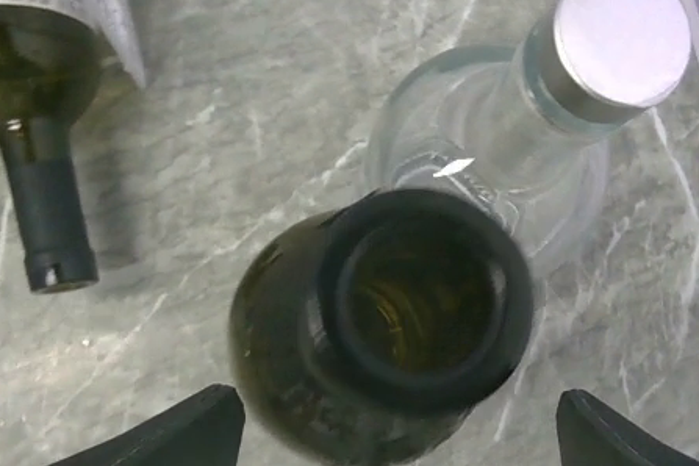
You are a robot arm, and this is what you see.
1. Which direction, right or left, should a viewer glance to move from the dark green wine bottle @ (10,44) over to the silver cap @ (613,33) in this picture? Answer in JSON.
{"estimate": "right"}
2. After rotating the frame by 180°, which direction from the dark green wine bottle @ (10,44), left or right, would you look to find the silver cap @ (613,33)? Answer in JSON.
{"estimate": "left"}
3. If the two objects were actually the same size, which would look smaller in the image, the dark green wine bottle @ (10,44) or the silver cap @ (613,33)? Answer in JSON.
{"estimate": "the dark green wine bottle"}
4. To make 'the silver cap @ (613,33) is ___ the camera than the dark green wine bottle @ (10,44)' true, which would you put in the blank, closer to or farther from? Answer in JSON.
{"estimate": "closer to"}
